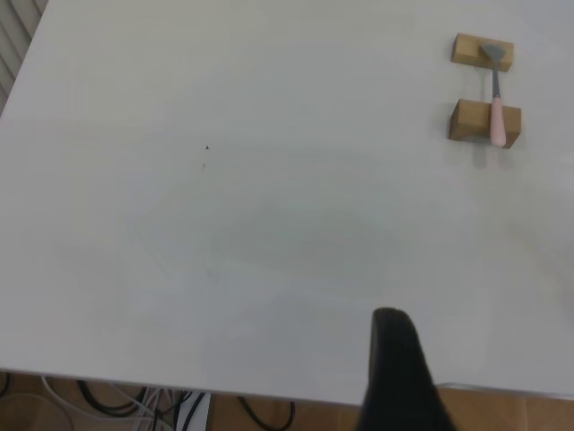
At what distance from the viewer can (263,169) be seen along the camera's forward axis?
54.2 cm

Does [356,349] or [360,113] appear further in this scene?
[360,113]

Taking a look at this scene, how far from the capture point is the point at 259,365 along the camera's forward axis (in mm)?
462

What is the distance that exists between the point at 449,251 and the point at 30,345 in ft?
1.23

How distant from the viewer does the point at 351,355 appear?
467mm

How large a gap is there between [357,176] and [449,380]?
8.07 inches

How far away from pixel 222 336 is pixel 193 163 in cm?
17.5

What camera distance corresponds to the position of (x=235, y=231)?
0.51 m

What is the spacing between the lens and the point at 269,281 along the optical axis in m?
0.49

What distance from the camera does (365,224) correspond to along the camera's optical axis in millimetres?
518

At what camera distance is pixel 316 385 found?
45.6cm

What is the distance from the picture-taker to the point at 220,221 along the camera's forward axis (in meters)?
0.52

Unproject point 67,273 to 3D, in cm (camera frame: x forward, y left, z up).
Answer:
(49.3, 20.0, -4.6)

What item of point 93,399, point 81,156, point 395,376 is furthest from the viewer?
point 93,399

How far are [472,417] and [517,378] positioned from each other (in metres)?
0.94

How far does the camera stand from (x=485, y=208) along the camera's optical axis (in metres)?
0.53

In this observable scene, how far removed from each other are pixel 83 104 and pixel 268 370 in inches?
13.05

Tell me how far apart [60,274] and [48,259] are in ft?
0.06

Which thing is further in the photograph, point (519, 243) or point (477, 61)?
point (477, 61)

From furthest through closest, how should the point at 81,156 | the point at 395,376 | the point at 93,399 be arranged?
1. the point at 93,399
2. the point at 81,156
3. the point at 395,376

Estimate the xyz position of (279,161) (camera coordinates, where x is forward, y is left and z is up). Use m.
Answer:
(0.546, 0.014, 0.061)

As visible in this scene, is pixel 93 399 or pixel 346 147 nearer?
pixel 346 147

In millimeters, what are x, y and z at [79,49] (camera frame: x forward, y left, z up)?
(600, 231, 187)
